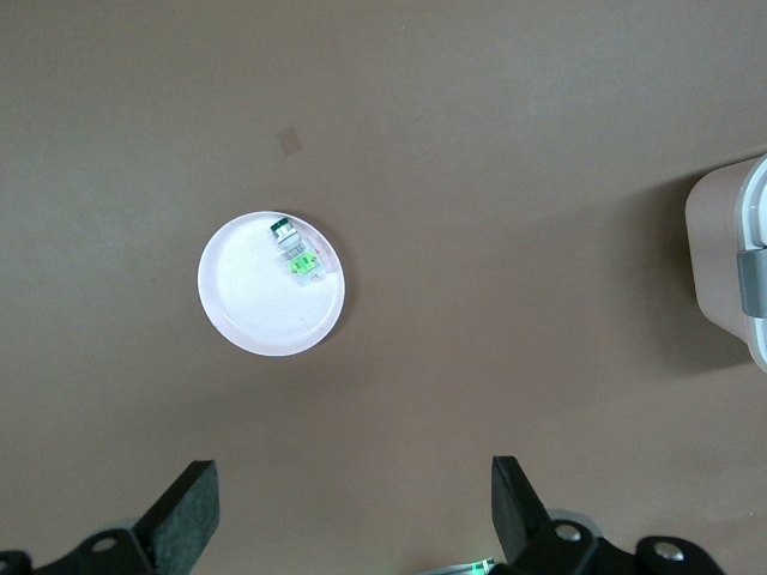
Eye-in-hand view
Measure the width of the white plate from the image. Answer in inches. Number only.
7.3

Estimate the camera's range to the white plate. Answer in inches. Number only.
23.8

